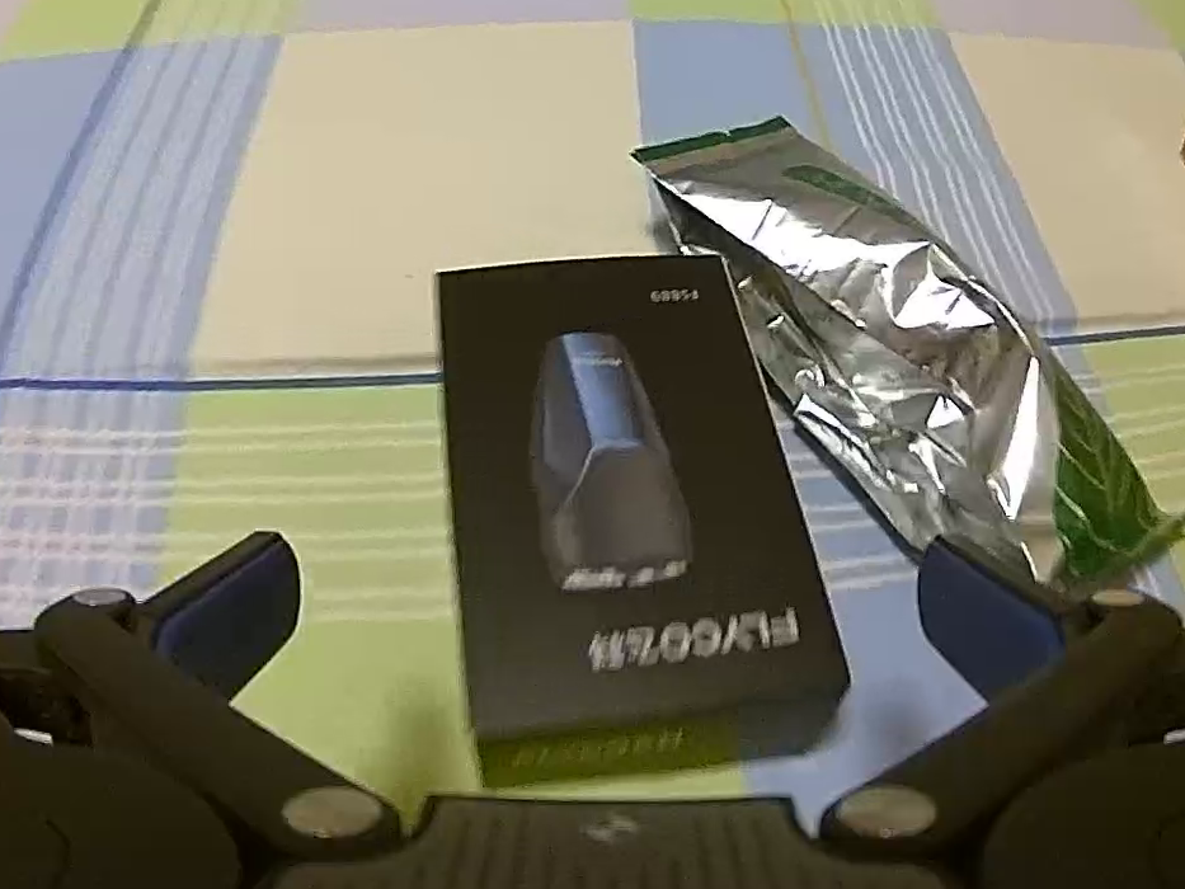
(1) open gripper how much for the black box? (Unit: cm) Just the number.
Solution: 7.6
